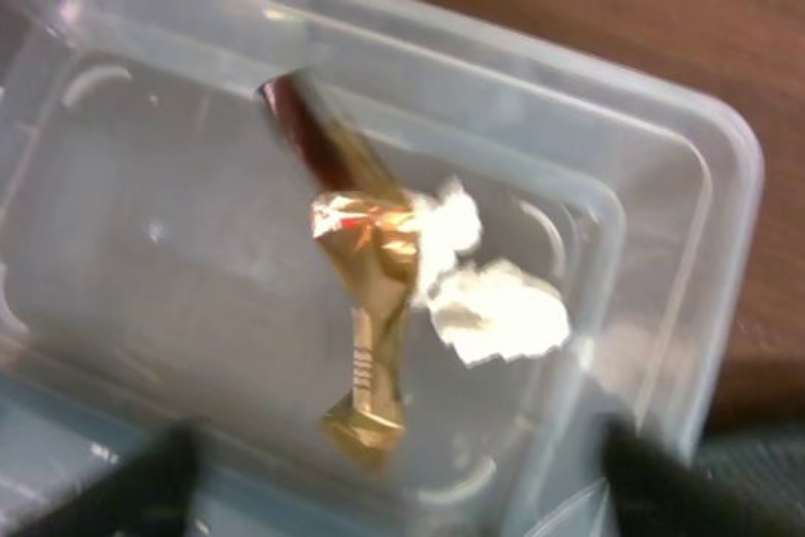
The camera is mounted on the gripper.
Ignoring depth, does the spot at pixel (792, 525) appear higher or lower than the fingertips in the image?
The spot at pixel (792, 525) is lower in the image.
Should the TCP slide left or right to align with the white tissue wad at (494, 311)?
Right for the white tissue wad at (494, 311).
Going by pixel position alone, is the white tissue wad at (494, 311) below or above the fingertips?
In the shot, the white tissue wad at (494, 311) is above the fingertips.
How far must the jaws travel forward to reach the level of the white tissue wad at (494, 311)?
Still 116 mm.
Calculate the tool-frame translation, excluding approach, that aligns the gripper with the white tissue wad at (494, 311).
Shift 41 mm right and 40 mm down.
